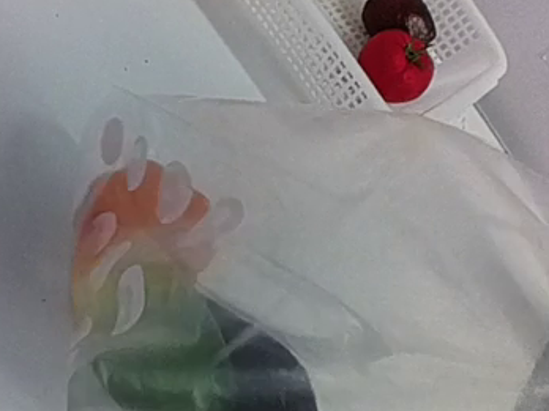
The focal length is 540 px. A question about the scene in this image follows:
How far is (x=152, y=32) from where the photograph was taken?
468 millimetres

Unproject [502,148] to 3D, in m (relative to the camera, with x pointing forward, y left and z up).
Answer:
(0.714, -0.324, 0.081)

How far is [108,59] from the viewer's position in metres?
0.436

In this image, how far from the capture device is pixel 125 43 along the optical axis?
0.450 m

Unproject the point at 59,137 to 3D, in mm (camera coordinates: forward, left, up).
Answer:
(392, 166, 54)

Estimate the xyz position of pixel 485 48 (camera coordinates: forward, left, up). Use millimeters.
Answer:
(576, -248, 181)

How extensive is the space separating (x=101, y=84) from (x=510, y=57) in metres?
0.524

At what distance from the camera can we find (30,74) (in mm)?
396

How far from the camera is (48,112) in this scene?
1.293 ft

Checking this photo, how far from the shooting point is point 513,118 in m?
0.699

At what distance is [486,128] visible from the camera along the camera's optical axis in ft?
2.261

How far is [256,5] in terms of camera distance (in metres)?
0.496

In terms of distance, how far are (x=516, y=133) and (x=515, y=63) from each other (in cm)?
10.1

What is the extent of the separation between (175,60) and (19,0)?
0.501ft

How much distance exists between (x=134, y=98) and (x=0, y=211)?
149 mm

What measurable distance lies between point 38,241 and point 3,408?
0.123 meters

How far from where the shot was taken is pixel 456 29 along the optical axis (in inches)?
23.26
